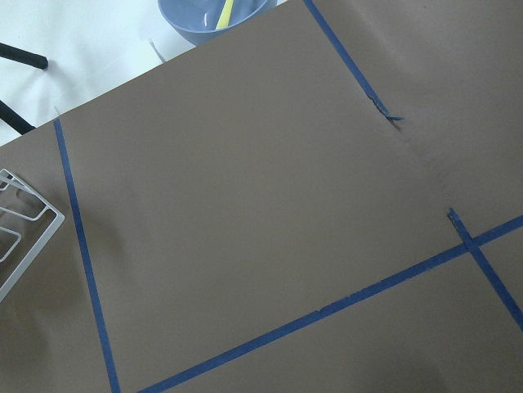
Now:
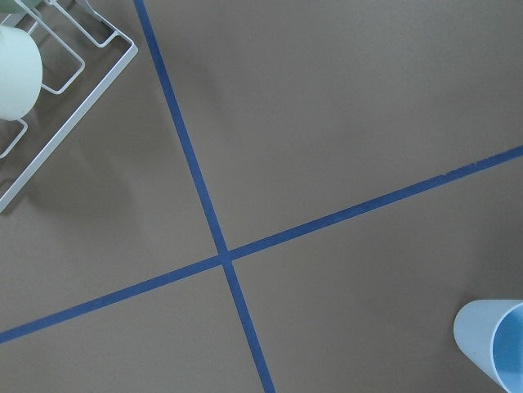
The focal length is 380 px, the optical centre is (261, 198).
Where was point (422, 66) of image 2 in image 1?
[294, 207]
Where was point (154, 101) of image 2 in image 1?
[73, 260]
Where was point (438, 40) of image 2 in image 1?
[307, 182]
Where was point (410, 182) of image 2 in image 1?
[287, 320]
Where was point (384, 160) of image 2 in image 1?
[262, 300]
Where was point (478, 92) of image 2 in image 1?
[347, 225]
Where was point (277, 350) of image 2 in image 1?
out of view
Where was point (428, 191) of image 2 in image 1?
[304, 328]
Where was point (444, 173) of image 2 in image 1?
[318, 309]
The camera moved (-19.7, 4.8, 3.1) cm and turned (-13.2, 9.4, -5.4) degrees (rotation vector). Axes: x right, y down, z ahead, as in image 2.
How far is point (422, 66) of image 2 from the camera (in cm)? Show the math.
Match in image 1: (294, 207)
Lens distortion: small
Corrected for the turn = (294, 207) rotated by (13.2, -9.4, 5.4) degrees = (235, 118)
Parallax in x = 235 − 422 = -187 px
Pixels from centre = 235 − 261 = -26 px
Depth = (focal length × move right − pixels from centre × move ahead) / parallax = (380 × (-19.7) − (-26) × 3.1) / (-187) = (-7486 − (-80.6)) / (-187) = -7405.4 / (-187) = 39.6 cm
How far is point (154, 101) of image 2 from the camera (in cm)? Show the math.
Match in image 1: (73, 260)
Lens distortion: small
Corrected for the turn = (73, 260) rotated by (13.2, -9.4, 5.4) degrees = (-12, 151)
Parallax in x = -12 − 154 = -166 px
Pixels from centre = -12 − 261 = -273 px
Depth = (focal length × move right − pixels from centre × move ahead) / parallax = (380 × (-19.7) − (-273) × 3.1) / (-166) = (-7486 − (-846.3)) / (-166) = -6639.7 / (-166) = 40.0 cm
